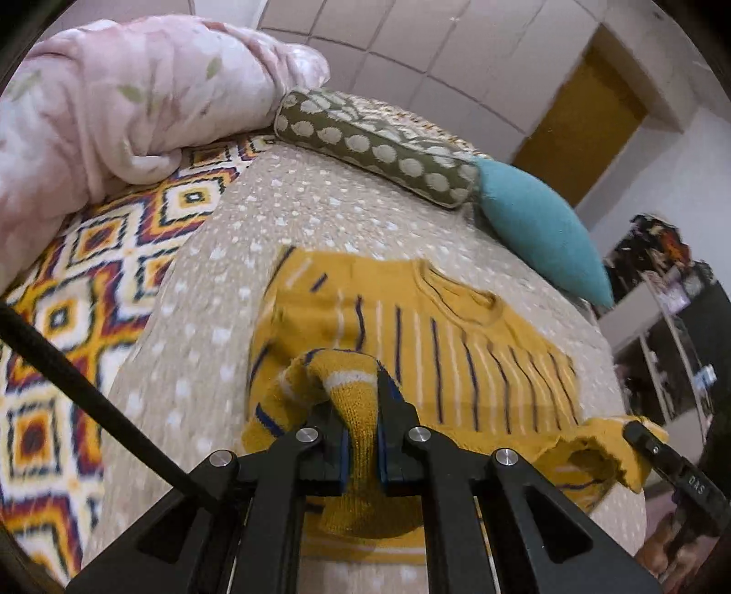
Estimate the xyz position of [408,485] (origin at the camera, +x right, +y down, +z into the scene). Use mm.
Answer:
(12, 49, 66)

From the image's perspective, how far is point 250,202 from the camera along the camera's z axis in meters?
0.333

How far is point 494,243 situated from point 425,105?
5.756 ft

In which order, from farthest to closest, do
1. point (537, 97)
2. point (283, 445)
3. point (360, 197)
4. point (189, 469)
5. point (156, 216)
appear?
point (537, 97) → point (360, 197) → point (156, 216) → point (189, 469) → point (283, 445)

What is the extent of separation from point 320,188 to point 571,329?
0.538 metres

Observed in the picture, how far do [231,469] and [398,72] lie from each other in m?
2.197

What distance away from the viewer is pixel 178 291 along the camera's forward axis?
0.724 ft

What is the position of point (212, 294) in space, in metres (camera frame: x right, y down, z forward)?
(-0.141, -0.012, 0.236)

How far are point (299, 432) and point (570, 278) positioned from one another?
627mm

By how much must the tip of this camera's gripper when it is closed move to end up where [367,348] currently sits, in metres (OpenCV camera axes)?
(0.003, -0.001, 0.094)

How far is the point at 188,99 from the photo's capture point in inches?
9.27

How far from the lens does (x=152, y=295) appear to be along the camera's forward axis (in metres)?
0.209

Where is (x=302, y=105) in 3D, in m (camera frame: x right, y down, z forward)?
(-0.110, -0.364, 0.405)

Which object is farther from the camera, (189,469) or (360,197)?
(360,197)

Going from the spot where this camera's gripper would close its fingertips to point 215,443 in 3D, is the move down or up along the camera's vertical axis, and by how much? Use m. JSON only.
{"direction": "down", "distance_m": 0.065}

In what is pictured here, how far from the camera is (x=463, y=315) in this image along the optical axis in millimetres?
332

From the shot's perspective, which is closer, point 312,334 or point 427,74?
point 312,334

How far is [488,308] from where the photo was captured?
0.365 m

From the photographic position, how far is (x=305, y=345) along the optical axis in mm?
211

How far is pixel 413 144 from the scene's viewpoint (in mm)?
452

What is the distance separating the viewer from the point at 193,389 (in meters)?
0.182

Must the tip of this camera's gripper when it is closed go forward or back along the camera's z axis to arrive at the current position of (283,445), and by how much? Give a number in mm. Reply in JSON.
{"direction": "back", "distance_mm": 57}

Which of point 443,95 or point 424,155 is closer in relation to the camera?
point 424,155

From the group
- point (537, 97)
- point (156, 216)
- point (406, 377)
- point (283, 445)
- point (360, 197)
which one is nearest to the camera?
point (283, 445)

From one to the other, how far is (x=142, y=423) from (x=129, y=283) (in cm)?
14.0

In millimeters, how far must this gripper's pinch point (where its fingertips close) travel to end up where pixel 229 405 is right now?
125

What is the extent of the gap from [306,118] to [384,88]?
66.87 inches
